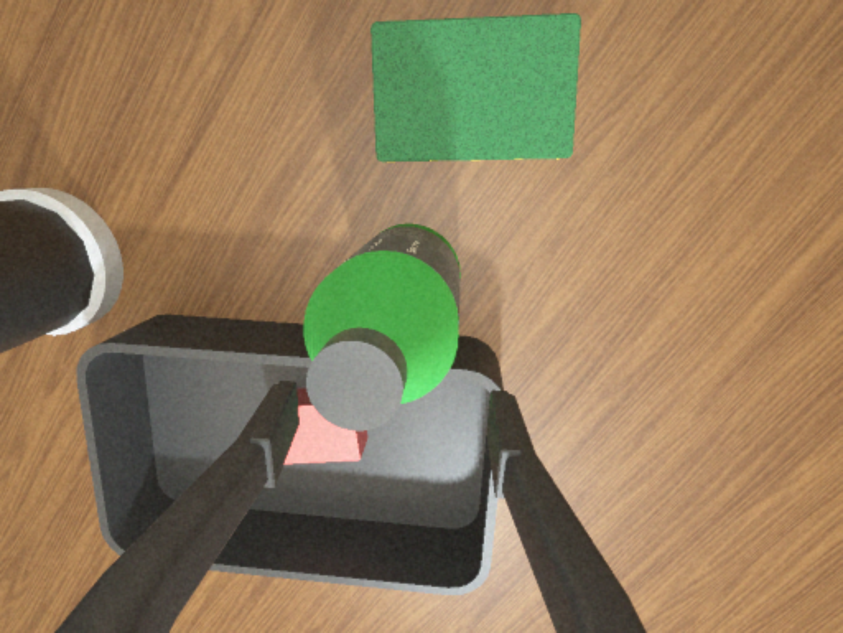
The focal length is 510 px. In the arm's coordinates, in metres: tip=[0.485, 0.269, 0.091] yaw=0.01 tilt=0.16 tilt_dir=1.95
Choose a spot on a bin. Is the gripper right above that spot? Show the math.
Bin: at (312, 508)
Where the gripper would land: (396, 396)
Error right in the picture ≈ -0.075 m
Error up in the picture ≈ -0.163 m
Picture right, in the arm's axes = (cos(yaw), sin(yaw)) = (cos(0.01), sin(0.01)) = (1.000, 0.010)
Picture up, in the arm's axes = (-sin(yaw), cos(yaw)) = (-0.010, 1.000)
Move = error right · picture right + error up · picture up = -0.075 · (1.000, 0.010) + (-0.163) · (-0.010, 1.000) = (-0.073, -0.164) m
Target = tip + move = (0.485, 0.269) + (-0.073, -0.164) = (0.412, 0.105) m
Distance to move = √((-0.073)² + (-0.164)²) = 0.180 m
Lined up (within 0.02 m)? 0.180 ≥ 0.02, so no
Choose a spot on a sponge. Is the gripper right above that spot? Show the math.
Sponge: at (476, 88)
Where the gripper would land: (396, 396)
Error right in the picture ≈ 0.022 m
Error up in the picture ≈ 0.109 m
Picture right, in the arm's axes = (cos(yaw), sin(yaw)) = (cos(0.01), sin(0.01)) = (1.000, 0.010)
Picture up, in the arm's axes = (-sin(yaw), cos(yaw)) = (-0.010, 1.000)
Move = error right · picture right + error up · picture up = 0.022 · (1.000, 0.010) + 0.109 · (-0.010, 1.000) = (0.021, 0.109) m
Target = tip + move = (0.485, 0.269) + (0.021, 0.109) = (0.506, 0.378) m
Distance to move = √(0.021² + 0.109²) = 0.111 m
Lined up (within 0.02 m)? 0.111 ≥ 0.02, so no
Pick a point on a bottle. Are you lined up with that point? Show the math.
Bottle: at (391, 309)
Where the gripper would land: (396, 396)
Error right in the picture ≈ -0.004 m
Error up in the picture ≈ 0.026 m
Picture right, in the arm's axes = (cos(yaw), sin(yaw)) = (cos(0.01), sin(0.01)) = (1.000, 0.010)
Picture up, in the arm's axes = (-sin(yaw), cos(yaw)) = (-0.010, 1.000)
Move = error right · picture right + error up · picture up = -0.004 · (1.000, 0.010) + 0.026 · (-0.010, 1.000) = (-0.004, 0.026) m
Target = tip + move = (0.485, 0.269) + (-0.004, 0.026) = (0.481, 0.295) m
Distance to move = √((-0.004)² + 0.026²) = 0.026 m
Lined up (within 0.02 m)? 0.026 ≥ 0.02, so no
